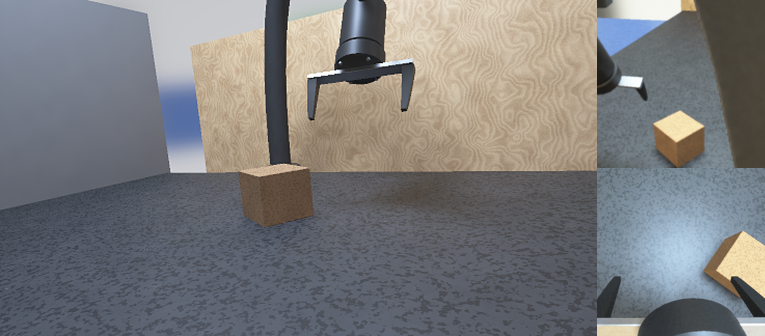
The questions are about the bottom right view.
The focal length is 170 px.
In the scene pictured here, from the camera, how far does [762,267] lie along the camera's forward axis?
24.5 centimetres

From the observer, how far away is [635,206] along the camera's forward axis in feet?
0.958

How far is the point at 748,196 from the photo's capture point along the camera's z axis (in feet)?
1.074

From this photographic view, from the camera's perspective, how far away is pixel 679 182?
31.0 centimetres

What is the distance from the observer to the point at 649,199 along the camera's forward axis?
29.8 cm

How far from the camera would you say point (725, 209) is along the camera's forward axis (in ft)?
1.041

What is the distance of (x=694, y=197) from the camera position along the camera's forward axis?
0.311m

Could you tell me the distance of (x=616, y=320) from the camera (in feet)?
0.330
